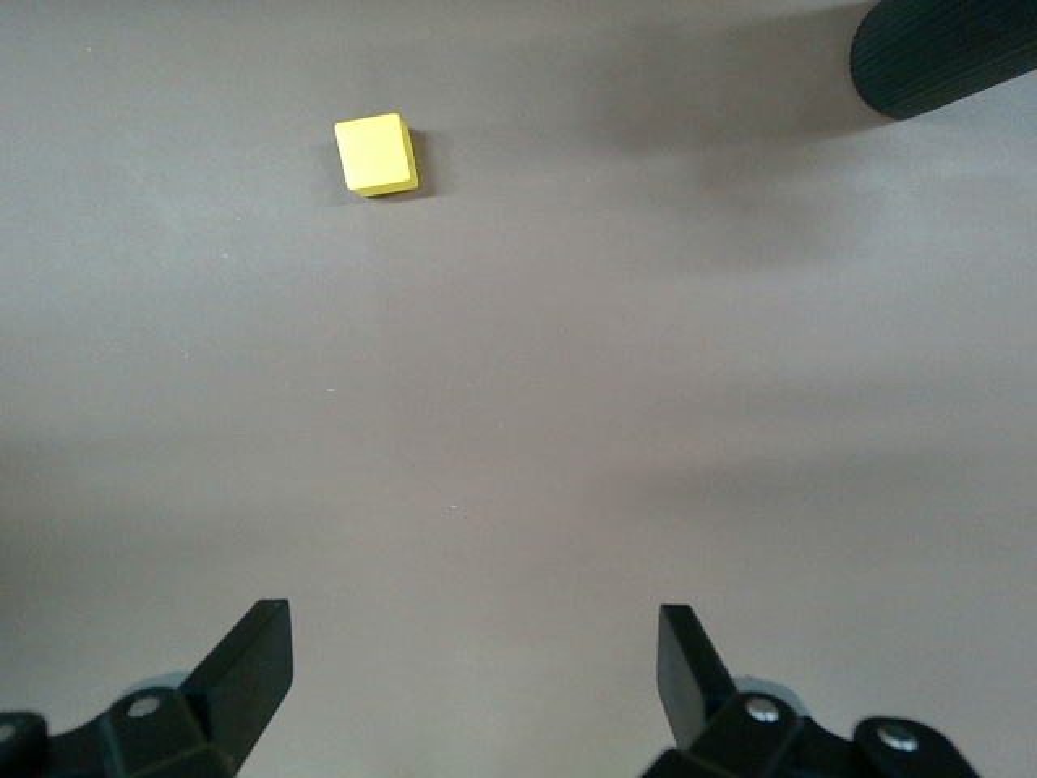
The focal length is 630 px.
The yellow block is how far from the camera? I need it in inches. 18.2 inches.
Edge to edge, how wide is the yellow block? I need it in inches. 2.1 inches.
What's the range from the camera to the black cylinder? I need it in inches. 15.8 inches.
